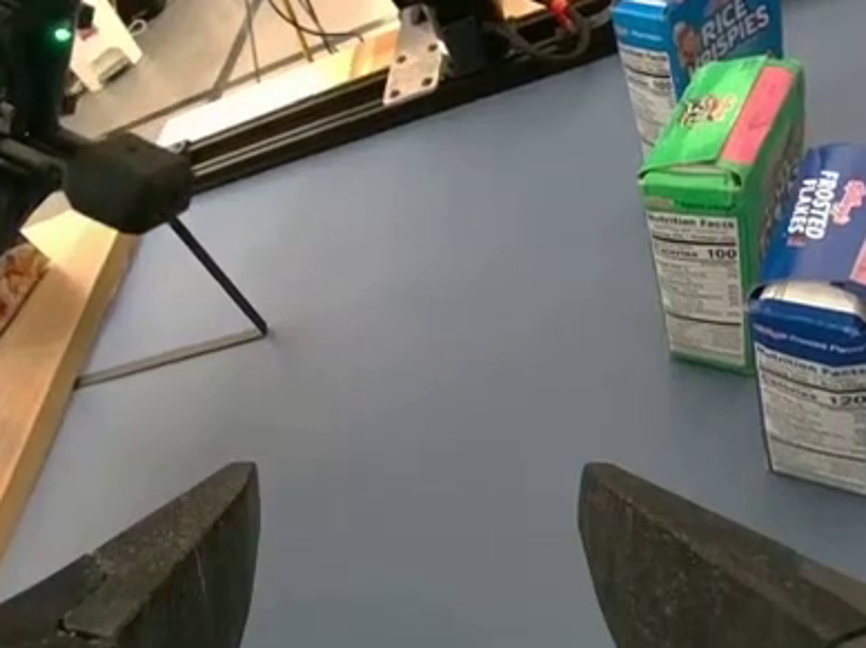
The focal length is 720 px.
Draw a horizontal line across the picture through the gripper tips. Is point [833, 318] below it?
no
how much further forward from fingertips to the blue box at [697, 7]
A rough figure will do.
292 mm
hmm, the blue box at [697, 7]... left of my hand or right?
right
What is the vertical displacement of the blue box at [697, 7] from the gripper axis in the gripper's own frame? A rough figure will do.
up 101 mm
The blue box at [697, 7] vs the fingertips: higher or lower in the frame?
higher
